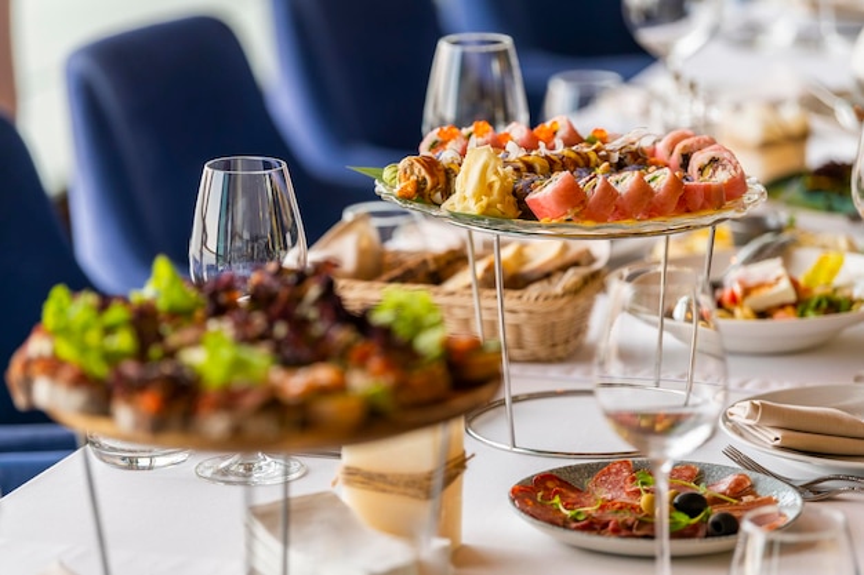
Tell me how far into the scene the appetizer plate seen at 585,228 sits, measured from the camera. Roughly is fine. I'd say 1.5m.
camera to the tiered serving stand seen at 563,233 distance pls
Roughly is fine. 1.5m or so.
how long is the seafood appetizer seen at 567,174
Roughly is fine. 0.3m end to end.
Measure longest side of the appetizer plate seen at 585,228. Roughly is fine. Around 0.3m long.
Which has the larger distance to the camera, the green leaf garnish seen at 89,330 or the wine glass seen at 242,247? Probably the wine glass.
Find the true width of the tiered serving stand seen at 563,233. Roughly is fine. Somewhere near 0.3m.
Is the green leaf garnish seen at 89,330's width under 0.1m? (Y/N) Y
